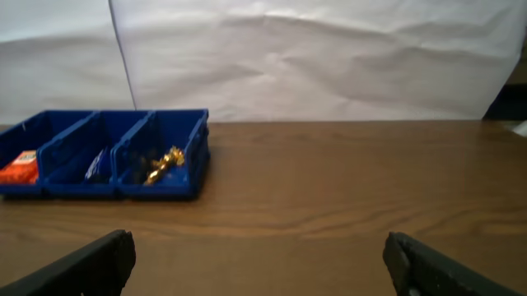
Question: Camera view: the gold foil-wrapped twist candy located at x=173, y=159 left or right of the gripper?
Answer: left

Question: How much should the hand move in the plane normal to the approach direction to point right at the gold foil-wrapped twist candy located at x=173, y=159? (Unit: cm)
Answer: 15.9 cm left; 15.9 cm down

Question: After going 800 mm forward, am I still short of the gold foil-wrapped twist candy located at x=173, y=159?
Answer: no

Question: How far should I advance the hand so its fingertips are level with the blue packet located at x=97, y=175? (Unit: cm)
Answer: 25.6 cm

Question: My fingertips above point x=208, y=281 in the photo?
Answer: yes

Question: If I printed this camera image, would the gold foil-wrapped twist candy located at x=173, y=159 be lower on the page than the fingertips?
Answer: no

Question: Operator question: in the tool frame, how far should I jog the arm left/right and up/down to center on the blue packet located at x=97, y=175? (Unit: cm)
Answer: 25.0 cm left; 14.8 cm down

